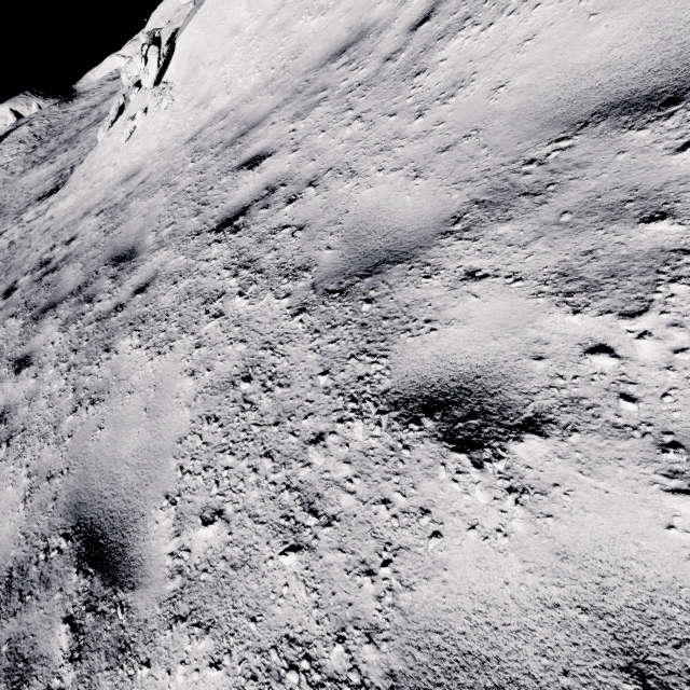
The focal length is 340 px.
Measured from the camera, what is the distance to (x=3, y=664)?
6.87ft

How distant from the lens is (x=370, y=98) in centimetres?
351

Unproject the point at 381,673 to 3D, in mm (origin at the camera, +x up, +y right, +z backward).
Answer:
(-1169, 129, -1229)

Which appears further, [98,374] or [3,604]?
[98,374]

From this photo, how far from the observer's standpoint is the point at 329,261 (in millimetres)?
2527

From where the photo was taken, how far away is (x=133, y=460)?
2506mm

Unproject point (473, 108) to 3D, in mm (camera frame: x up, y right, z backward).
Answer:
(1762, 959, -2568)

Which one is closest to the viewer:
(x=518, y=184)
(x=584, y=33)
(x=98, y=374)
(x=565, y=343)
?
(x=565, y=343)

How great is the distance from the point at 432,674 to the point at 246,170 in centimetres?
474

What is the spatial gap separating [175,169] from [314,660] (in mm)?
6890

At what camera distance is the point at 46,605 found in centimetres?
219

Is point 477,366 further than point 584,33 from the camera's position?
No

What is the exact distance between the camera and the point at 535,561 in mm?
1172

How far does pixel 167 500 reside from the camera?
7.00 ft

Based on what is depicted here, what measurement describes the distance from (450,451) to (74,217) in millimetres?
11102

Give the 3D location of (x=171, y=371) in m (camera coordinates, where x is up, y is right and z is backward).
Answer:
(-0.22, -1.43, -2.84)

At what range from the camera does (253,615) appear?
1541mm

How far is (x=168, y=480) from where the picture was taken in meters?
2.22

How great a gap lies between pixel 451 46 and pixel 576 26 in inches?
43.8

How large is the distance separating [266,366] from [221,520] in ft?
3.04

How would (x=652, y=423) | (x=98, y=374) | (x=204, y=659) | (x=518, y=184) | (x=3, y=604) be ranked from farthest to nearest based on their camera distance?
(x=98, y=374) → (x=3, y=604) → (x=518, y=184) → (x=204, y=659) → (x=652, y=423)

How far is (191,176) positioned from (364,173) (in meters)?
3.67

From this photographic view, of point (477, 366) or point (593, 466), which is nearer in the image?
point (593, 466)
